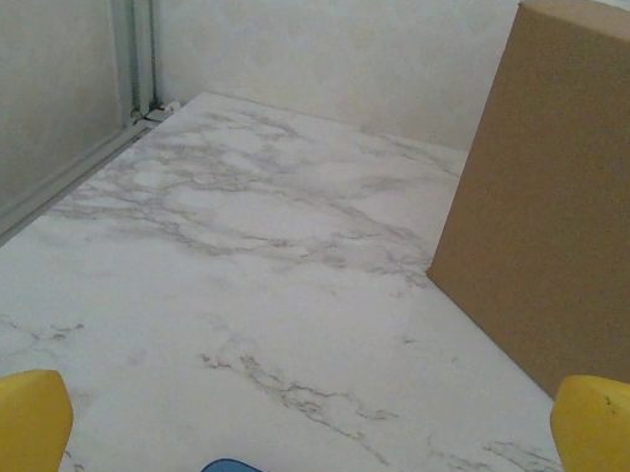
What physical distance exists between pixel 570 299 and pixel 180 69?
0.437 m

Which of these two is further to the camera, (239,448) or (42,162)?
(42,162)

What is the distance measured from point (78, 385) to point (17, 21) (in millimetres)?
279

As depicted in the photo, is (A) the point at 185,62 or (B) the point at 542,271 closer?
(B) the point at 542,271

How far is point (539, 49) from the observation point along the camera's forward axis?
21.4 centimetres

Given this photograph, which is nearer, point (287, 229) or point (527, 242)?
point (527, 242)

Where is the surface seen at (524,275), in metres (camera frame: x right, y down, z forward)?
(0.106, 0.020, 0.245)

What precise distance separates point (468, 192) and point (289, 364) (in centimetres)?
13.5

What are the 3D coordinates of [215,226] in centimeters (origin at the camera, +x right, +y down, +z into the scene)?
(-6.7, -0.6, 32.4)

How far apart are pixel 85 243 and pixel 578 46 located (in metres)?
0.277

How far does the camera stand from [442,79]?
1.487 feet

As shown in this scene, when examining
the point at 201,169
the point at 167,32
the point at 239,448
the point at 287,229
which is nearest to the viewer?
the point at 239,448

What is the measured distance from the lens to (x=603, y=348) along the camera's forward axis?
0.215m

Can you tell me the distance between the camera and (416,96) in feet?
1.535

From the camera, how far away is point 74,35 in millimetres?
406

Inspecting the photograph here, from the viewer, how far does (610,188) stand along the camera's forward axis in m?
0.199

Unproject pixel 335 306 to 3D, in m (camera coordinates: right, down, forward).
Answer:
(0.012, 0.041, 0.279)

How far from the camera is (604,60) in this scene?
191mm

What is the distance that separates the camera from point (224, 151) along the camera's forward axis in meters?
0.411

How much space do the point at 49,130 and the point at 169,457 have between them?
319 millimetres

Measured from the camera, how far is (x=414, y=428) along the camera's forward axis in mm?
221

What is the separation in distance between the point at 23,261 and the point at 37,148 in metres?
0.158

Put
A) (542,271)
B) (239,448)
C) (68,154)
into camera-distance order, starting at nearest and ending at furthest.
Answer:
(239,448) < (542,271) < (68,154)
